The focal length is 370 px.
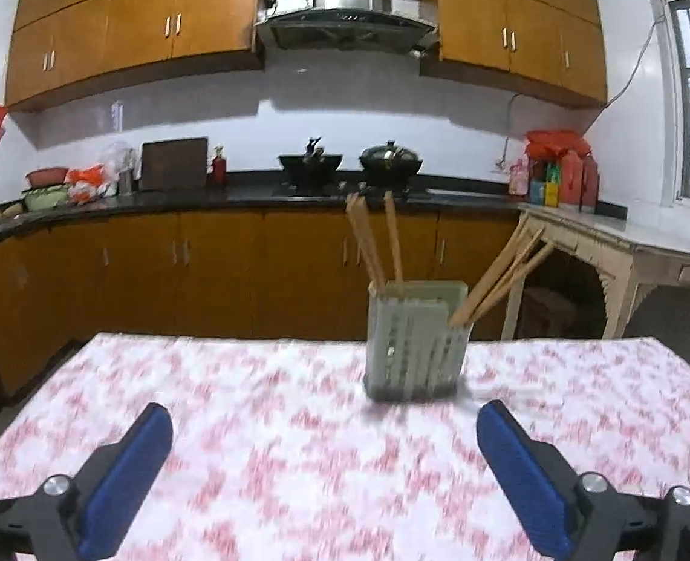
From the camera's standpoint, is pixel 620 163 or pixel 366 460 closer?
pixel 366 460

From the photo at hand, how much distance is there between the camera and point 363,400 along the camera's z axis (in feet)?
1.537

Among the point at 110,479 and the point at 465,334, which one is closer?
the point at 110,479

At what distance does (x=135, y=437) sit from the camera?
0.084 meters

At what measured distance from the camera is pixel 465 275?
168.6 cm

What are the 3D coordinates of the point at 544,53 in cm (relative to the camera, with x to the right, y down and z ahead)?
(110.8, -126.3, 155.2)

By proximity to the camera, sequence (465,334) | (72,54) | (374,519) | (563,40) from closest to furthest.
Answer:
(374,519) < (465,334) < (72,54) < (563,40)

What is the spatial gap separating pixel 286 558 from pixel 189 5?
208.4cm

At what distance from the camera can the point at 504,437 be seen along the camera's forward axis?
94mm

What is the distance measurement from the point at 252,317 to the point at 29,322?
1.128m

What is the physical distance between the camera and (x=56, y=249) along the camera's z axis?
4.821 feet

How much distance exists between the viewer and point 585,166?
1.775 meters

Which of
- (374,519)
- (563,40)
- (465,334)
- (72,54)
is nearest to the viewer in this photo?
(374,519)

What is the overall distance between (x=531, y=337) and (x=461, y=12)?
163.9cm

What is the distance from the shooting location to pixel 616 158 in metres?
1.675

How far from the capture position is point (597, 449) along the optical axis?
14.09 inches

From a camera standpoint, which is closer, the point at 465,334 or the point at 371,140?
the point at 465,334

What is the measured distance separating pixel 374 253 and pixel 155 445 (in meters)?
0.319

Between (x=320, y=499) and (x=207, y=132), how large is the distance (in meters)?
2.067

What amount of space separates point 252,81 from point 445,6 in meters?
1.133

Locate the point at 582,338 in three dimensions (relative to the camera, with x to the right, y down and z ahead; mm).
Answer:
(990, 223, 1307)

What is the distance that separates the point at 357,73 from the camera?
1.887 m

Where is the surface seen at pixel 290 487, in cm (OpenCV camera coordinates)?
(-5.2, 20.2, 32.1)
